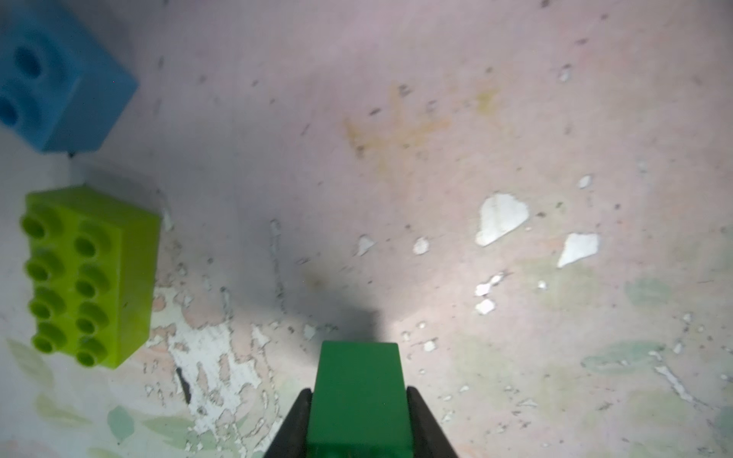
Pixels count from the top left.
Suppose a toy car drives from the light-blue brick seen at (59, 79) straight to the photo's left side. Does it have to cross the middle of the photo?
No
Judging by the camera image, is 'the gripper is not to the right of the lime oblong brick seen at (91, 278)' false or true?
False
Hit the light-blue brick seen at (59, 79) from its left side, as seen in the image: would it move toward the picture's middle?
Yes
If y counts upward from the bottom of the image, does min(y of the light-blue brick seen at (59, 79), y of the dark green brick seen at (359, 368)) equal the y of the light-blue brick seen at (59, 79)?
No
